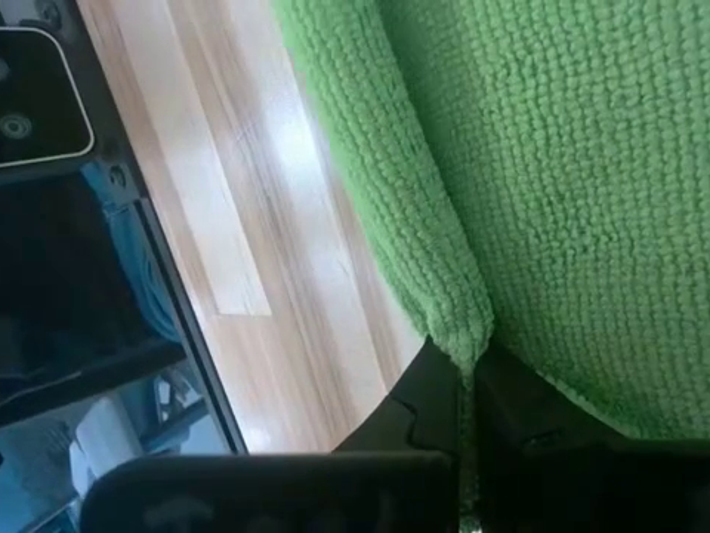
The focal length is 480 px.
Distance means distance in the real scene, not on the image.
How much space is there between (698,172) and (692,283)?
0.058ft

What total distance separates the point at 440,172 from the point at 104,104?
13.9 cm

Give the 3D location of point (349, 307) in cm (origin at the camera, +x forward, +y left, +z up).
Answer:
(12.8, 0.1, -1.1)

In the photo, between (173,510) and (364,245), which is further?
(364,245)

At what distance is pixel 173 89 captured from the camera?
0.491 ft

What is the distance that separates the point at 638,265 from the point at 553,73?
0.04 m

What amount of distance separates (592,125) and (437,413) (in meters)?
0.05

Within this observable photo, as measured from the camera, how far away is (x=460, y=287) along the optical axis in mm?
95

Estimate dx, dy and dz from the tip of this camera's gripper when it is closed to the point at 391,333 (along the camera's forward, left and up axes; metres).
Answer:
(0.014, 0.012, 0.002)

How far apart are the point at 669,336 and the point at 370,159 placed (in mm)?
65

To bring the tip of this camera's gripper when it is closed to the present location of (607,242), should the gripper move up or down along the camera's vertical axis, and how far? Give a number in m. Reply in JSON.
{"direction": "up", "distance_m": 0.023}

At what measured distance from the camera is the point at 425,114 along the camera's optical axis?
99mm

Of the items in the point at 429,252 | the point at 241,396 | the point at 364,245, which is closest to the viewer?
the point at 429,252

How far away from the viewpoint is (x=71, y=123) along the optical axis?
0.603ft

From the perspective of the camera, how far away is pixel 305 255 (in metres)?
0.13

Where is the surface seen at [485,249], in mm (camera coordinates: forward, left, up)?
(94, -27, 3)

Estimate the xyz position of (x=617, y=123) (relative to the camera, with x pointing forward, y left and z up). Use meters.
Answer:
(0.073, -0.043, 0.023)

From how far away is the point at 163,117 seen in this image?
159 millimetres

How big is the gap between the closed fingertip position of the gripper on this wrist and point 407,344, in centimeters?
1.4

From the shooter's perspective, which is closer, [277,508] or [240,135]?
[277,508]

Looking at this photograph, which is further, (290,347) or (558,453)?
(290,347)

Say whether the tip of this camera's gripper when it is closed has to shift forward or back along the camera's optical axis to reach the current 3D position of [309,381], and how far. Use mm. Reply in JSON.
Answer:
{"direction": "forward", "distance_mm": 45}

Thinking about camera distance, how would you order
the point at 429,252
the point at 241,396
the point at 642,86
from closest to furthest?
1. the point at 642,86
2. the point at 429,252
3. the point at 241,396

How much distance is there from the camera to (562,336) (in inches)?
3.48

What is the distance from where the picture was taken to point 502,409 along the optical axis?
6.7 cm

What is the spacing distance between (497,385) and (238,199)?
0.10 metres

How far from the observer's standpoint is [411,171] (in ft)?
0.32
